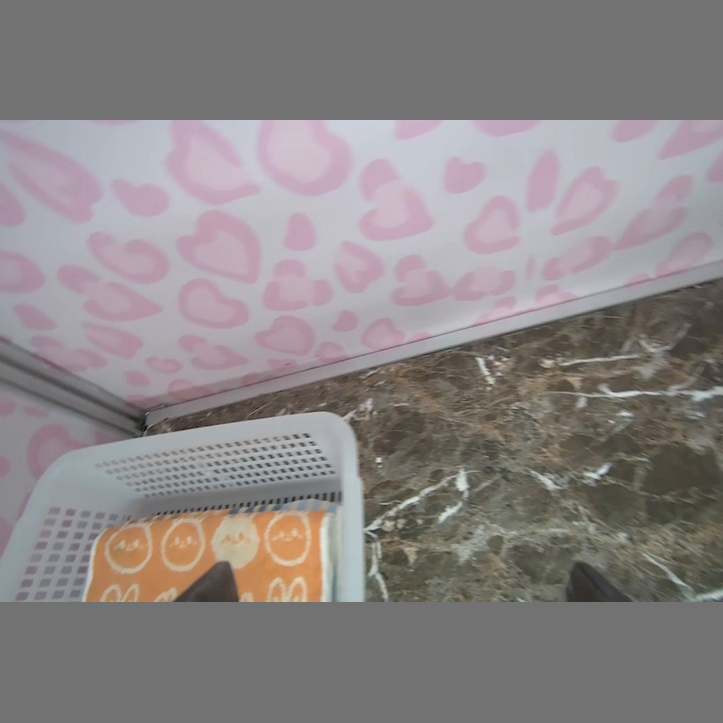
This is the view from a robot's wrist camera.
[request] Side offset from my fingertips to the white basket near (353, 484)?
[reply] Left 3 cm
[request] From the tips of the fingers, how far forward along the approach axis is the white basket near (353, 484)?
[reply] 16 cm
